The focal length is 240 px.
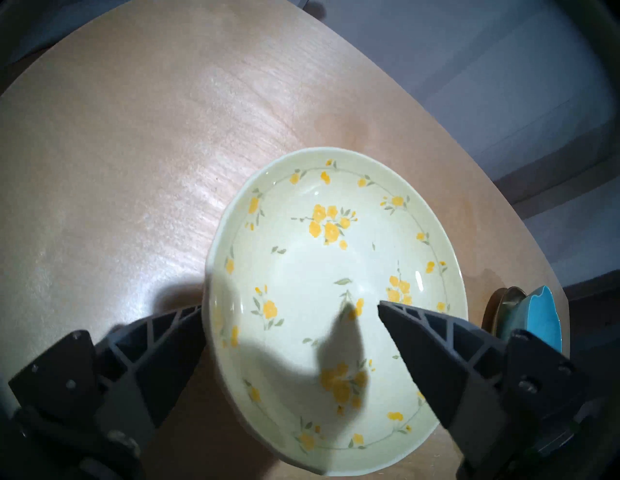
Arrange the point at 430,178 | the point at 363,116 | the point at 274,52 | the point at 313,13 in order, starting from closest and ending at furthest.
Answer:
1. the point at 274,52
2. the point at 363,116
3. the point at 430,178
4. the point at 313,13

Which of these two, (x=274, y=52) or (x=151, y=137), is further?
(x=274, y=52)

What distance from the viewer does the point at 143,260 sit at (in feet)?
0.36

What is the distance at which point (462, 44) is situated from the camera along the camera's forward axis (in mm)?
972

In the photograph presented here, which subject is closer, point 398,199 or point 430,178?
point 398,199

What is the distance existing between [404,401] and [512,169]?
2049 millimetres

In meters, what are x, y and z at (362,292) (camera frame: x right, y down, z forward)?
(0.039, 0.036, 0.159)

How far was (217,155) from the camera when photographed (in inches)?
5.73

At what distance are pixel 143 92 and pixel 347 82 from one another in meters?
0.20

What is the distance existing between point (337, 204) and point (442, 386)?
123 millimetres

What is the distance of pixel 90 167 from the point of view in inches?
4.20

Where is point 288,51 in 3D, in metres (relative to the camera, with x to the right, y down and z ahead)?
(-0.018, -0.188, 0.215)

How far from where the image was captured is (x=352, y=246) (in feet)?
0.55

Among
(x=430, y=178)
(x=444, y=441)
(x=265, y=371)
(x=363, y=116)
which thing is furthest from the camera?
(x=430, y=178)

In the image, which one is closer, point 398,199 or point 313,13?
point 398,199

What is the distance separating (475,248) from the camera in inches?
10.78

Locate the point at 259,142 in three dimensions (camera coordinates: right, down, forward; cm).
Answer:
(-3.4, -6.8, 16.4)

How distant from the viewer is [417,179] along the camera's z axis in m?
0.25

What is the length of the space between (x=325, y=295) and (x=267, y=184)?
0.243 feet

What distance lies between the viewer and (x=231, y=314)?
0.334 feet

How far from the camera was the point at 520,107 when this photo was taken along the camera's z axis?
0.97 metres

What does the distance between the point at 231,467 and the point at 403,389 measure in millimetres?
111

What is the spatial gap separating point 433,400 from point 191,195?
0.487 feet
